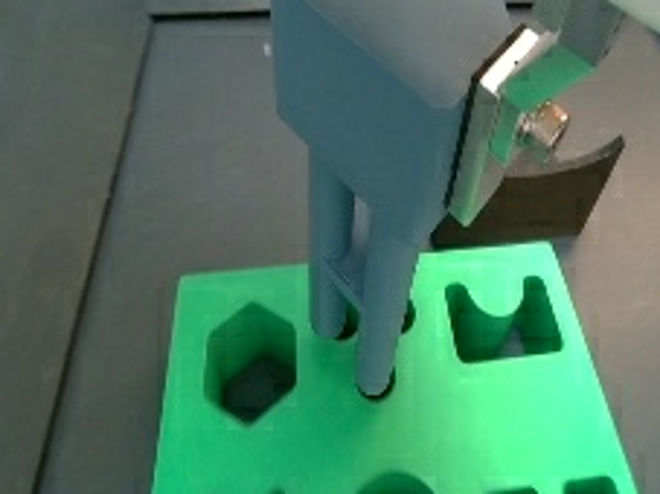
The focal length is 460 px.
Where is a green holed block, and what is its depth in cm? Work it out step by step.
Pixel: (495, 414)
Opposite edges: (164, 406), (606, 406)
Apparent size = 606 - 164 = 442 px
Physical size ~ 22.9 cm
Depth = focal length * physical size / apparent size = 460 * 22.9 / 442 = 23.8 cm
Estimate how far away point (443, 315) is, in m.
0.26
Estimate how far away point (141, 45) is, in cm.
44.8
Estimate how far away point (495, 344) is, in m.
0.28
